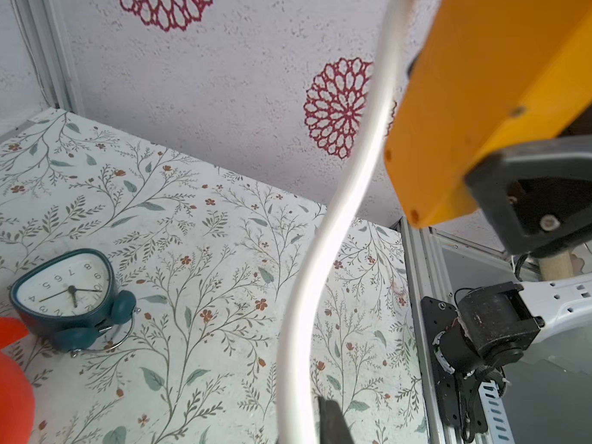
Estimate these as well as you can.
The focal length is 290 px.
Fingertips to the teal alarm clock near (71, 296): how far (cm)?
around 31.9 centimeters

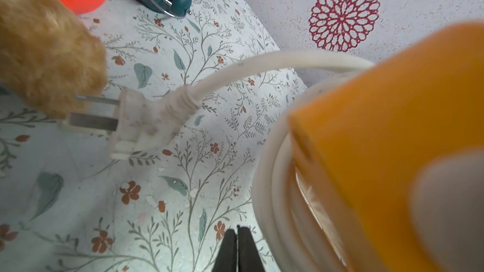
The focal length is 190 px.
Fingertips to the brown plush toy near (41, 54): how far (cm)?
around 14.9 centimeters

